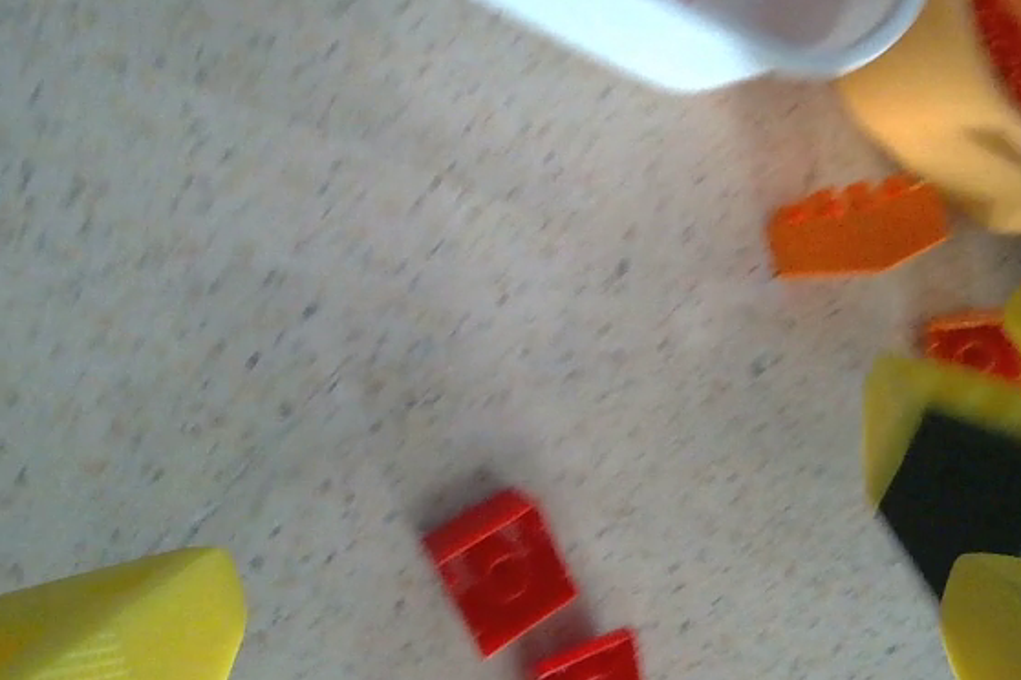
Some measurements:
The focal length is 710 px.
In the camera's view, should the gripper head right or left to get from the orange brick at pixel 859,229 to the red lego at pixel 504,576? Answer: left
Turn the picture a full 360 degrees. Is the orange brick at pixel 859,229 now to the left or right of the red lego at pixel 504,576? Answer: right
